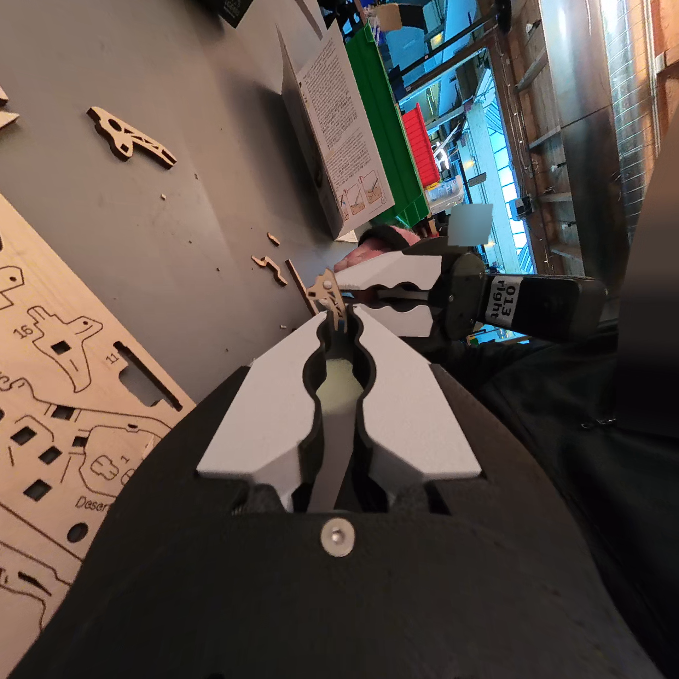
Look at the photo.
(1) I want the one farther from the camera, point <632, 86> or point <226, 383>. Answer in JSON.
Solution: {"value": "point <632, 86>"}
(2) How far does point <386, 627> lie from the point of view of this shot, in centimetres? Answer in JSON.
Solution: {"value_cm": 4}
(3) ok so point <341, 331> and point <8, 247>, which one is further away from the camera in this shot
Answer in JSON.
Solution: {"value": "point <341, 331>"}
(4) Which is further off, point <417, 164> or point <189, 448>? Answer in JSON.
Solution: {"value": "point <417, 164>"}
